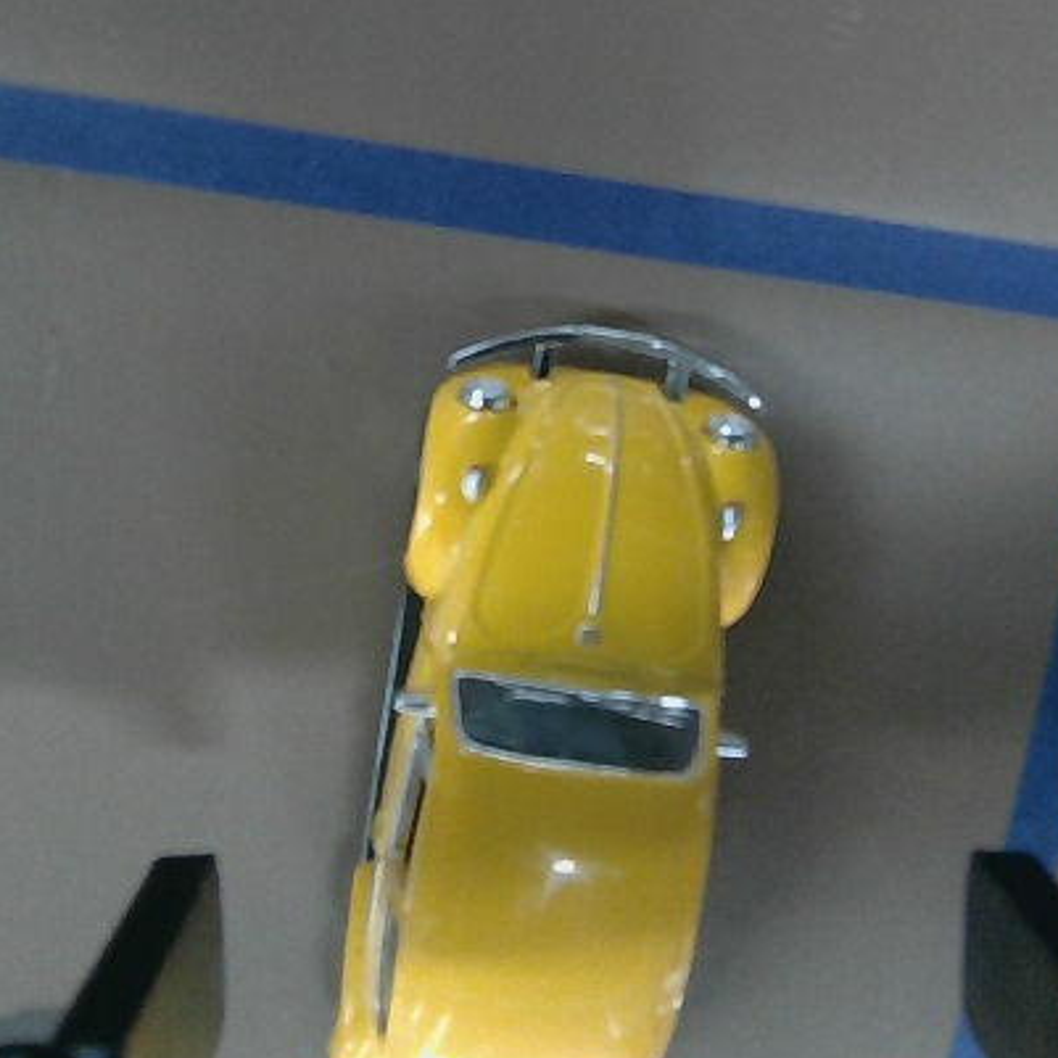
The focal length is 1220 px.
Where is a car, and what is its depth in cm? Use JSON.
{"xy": [594, 515], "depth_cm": 15.5}
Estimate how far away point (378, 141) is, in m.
0.171
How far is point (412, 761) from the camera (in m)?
0.158
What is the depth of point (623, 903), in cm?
14.7
